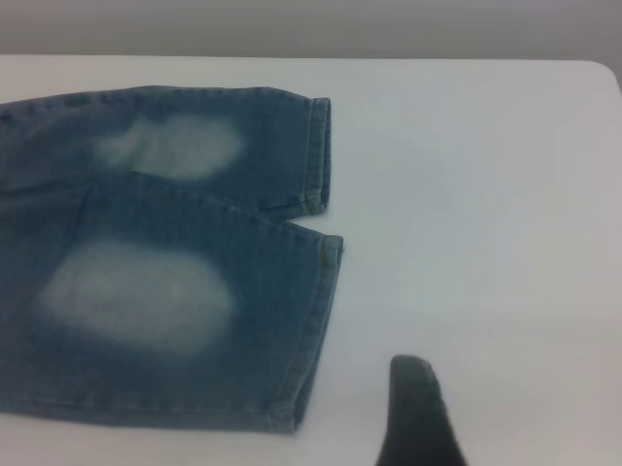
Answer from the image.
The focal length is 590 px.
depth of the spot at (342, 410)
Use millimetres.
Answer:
444mm.
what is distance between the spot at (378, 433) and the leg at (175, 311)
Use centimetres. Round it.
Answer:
19cm.
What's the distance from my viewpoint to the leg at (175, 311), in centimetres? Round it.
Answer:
50cm.
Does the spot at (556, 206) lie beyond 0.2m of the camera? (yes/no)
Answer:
Yes.
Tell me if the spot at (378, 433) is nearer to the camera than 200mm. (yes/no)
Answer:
No.
